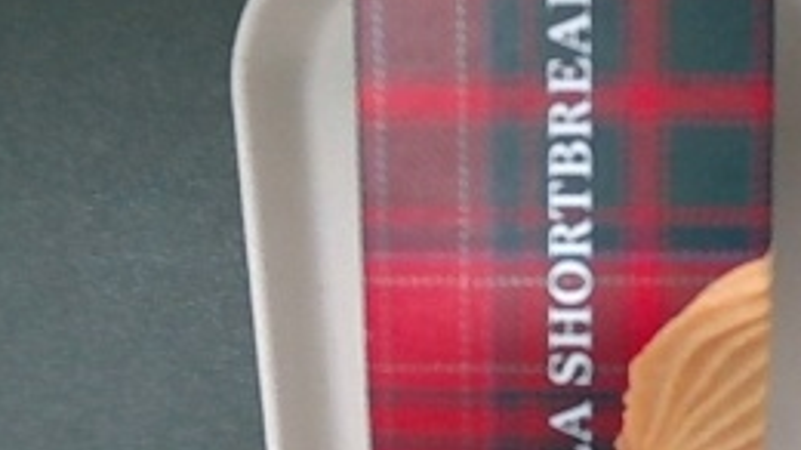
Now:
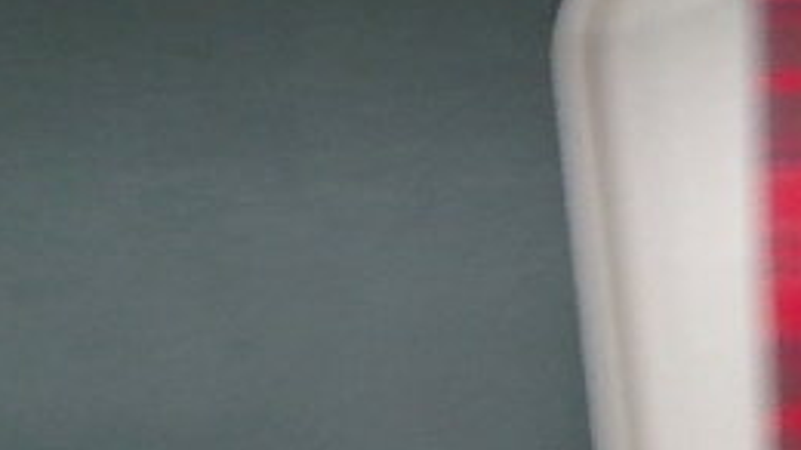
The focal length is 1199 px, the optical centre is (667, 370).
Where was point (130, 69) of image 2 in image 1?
out of view
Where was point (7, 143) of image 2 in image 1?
out of view
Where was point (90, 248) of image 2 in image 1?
out of view
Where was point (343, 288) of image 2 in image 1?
out of view
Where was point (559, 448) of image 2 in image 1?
out of view
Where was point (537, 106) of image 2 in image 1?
[218, 157]
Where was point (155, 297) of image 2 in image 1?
out of view
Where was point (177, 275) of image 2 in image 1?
out of view
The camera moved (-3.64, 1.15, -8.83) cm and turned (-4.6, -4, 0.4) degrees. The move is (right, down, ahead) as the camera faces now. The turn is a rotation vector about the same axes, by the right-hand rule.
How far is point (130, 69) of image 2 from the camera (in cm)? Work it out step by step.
Same point in image 1: out of view, so can't triangulate
Depth by eye ~ 33.2 cm
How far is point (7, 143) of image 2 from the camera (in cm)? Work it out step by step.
Same point in image 1: out of view, so can't triangulate
Depth by eye ~ 33.8 cm
